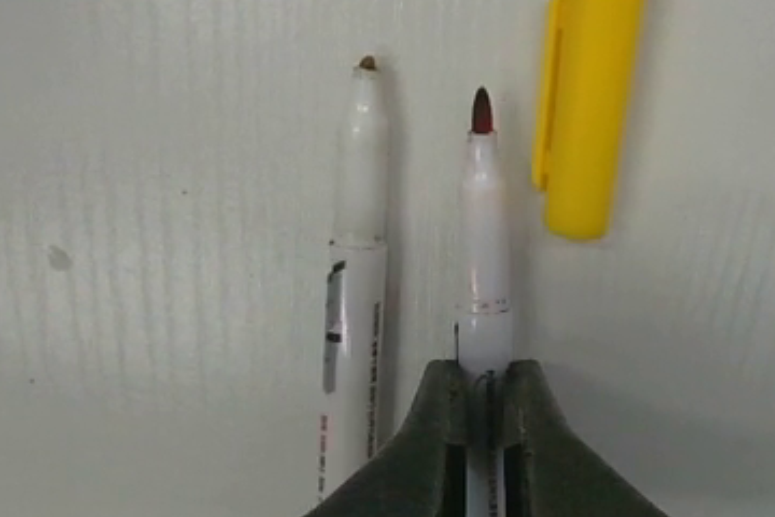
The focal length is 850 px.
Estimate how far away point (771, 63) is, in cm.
13.4
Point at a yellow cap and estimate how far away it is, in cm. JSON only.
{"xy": [593, 14], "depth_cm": 12.6}
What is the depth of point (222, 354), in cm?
15.7
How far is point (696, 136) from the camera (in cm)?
13.9
